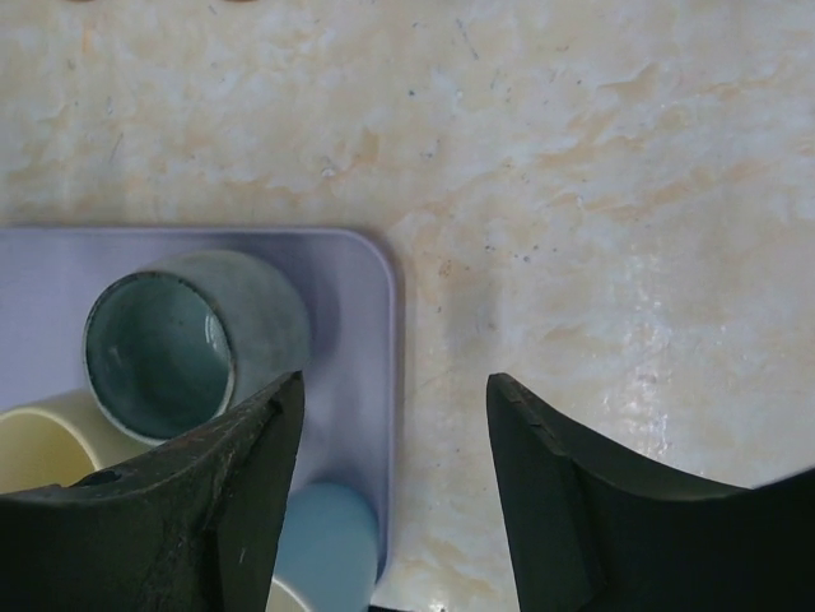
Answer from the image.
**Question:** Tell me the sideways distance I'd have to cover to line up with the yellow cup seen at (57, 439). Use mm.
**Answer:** 189mm to the left, roughly.

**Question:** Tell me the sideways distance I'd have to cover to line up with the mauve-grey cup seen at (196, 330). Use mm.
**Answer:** 120mm to the left, roughly.

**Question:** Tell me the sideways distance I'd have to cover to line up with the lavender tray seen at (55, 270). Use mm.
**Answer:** 233mm to the left, roughly.

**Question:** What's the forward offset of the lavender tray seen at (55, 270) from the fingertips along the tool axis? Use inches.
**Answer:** 6.1in forward.

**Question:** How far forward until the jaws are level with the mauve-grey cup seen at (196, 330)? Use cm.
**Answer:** Approx. 9.9cm.

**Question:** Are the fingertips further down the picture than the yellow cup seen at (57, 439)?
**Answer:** No.

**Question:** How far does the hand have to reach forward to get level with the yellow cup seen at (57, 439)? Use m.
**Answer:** 0.041m or so.

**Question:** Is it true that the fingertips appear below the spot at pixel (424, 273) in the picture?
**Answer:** Yes.

